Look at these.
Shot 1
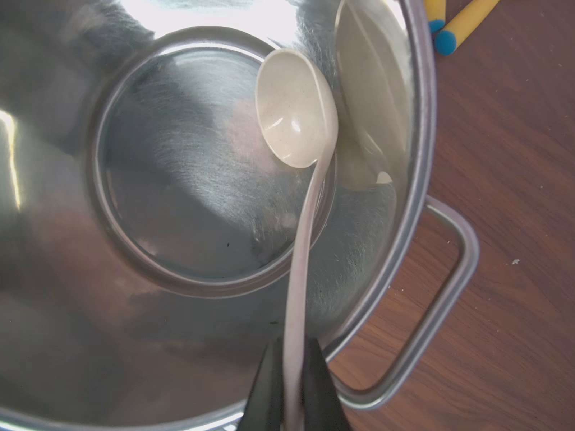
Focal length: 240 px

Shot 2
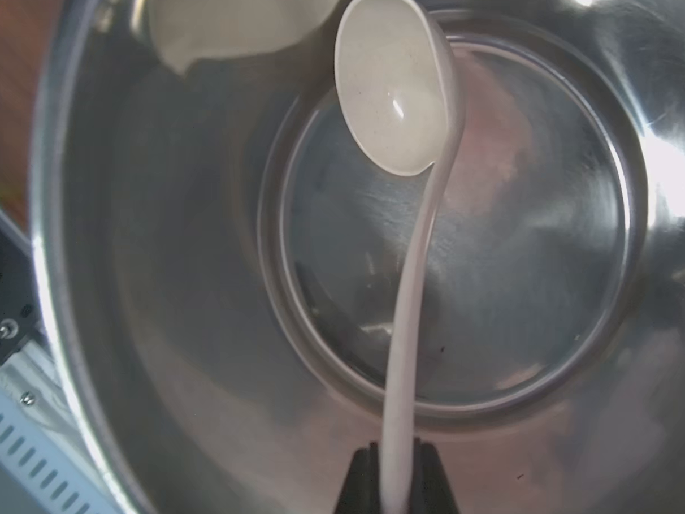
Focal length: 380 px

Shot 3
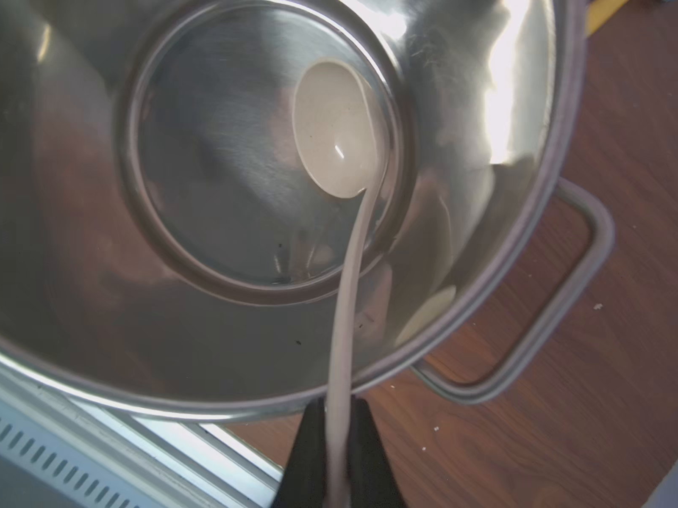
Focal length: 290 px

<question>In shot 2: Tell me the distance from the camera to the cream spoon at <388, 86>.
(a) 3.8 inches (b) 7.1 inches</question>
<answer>(b) 7.1 inches</answer>
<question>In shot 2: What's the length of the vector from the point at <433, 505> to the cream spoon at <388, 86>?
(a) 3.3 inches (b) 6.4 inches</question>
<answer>(b) 6.4 inches</answer>
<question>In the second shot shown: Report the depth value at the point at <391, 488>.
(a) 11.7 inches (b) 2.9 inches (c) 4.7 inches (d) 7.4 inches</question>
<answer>(b) 2.9 inches</answer>
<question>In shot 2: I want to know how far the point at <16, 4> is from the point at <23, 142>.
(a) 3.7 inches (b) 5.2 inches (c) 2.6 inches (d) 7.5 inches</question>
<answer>(a) 3.7 inches</answer>
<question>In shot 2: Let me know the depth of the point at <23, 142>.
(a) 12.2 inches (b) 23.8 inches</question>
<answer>(a) 12.2 inches</answer>
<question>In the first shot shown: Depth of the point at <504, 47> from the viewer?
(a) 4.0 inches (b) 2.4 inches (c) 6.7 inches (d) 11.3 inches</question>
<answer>(d) 11.3 inches</answer>
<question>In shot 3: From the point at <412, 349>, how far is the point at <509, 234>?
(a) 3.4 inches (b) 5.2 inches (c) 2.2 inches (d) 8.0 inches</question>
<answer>(c) 2.2 inches</answer>
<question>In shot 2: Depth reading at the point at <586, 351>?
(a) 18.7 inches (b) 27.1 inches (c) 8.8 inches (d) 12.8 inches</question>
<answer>(c) 8.8 inches</answer>
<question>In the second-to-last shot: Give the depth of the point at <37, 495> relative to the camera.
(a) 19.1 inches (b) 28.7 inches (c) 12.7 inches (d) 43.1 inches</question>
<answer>(c) 12.7 inches</answer>
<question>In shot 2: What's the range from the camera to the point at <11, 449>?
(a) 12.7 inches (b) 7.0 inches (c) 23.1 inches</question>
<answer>(a) 12.7 inches</answer>
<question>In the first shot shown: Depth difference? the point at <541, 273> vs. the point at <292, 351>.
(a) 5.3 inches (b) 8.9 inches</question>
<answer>(b) 8.9 inches</answer>
